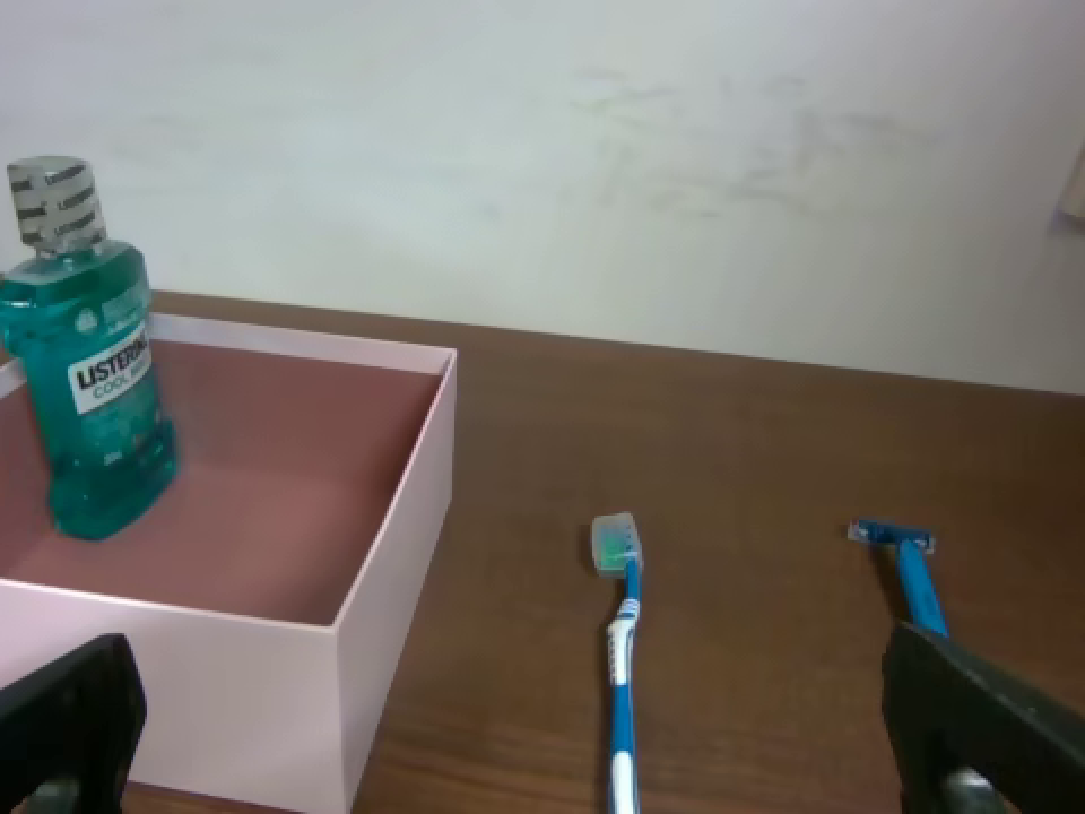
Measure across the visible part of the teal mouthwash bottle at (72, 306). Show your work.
Real size ≈ 17.6 cm
Opposite edges: (43, 158), (117, 528)
Apparent size = √((117 - 43)² + (528 - 158)²) = 377 px
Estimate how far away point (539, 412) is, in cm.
50.6
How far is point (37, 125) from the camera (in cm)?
60.3
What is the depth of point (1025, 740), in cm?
6.6
